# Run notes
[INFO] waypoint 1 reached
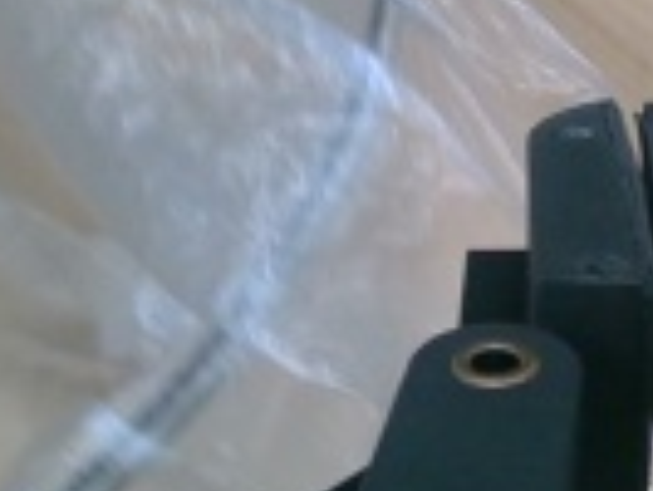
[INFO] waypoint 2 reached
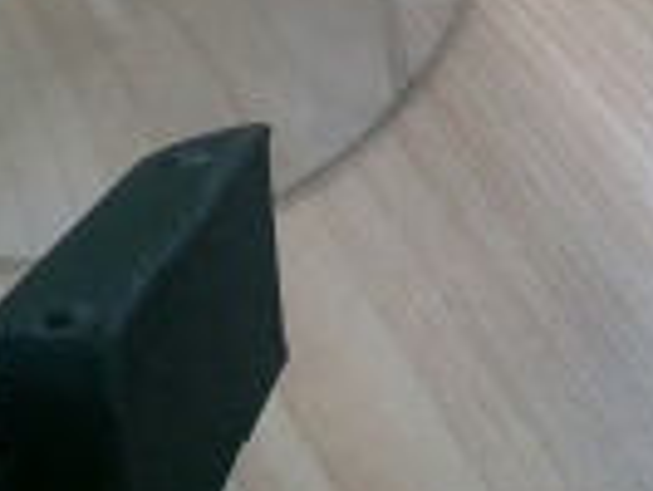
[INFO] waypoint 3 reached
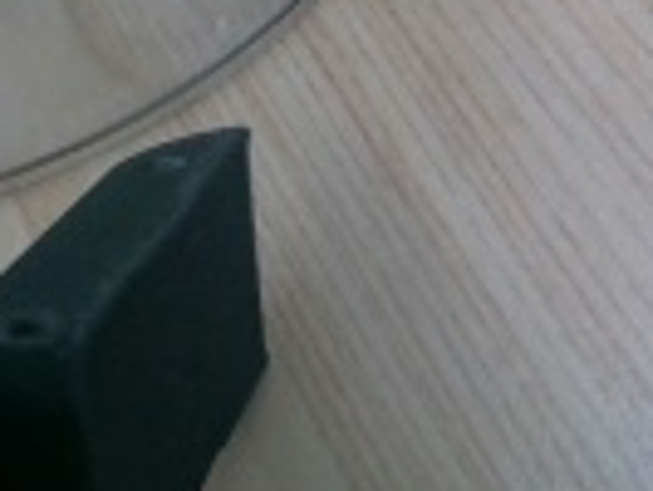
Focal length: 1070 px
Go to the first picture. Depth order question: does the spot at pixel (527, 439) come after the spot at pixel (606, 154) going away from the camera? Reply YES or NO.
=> NO.
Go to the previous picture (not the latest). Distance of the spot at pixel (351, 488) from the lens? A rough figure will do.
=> 7in or so.
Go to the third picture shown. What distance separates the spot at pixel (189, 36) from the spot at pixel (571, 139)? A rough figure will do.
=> ~2in
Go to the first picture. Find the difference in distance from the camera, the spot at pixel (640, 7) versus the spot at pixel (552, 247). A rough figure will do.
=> That's about 9in.
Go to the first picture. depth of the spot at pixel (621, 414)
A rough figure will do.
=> The depth is 3in.
